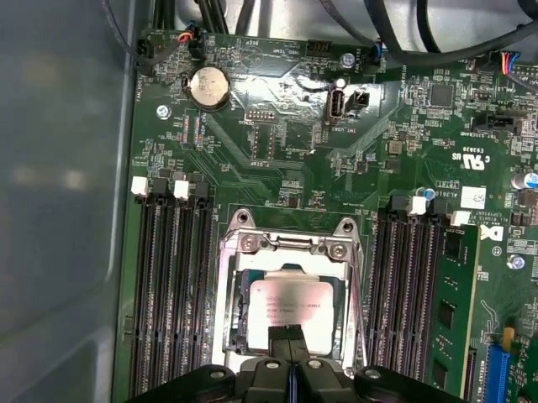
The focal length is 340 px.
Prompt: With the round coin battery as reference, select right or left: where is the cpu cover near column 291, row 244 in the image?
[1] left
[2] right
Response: 2

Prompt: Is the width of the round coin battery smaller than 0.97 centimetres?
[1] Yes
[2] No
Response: 2

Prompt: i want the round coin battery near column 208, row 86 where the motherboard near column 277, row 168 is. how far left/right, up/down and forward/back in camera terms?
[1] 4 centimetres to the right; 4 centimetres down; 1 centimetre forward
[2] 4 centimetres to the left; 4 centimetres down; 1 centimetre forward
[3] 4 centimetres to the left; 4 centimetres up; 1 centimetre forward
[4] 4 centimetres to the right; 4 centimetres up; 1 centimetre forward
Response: 1

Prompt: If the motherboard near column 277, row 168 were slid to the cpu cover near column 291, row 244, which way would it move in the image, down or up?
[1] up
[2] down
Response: 2

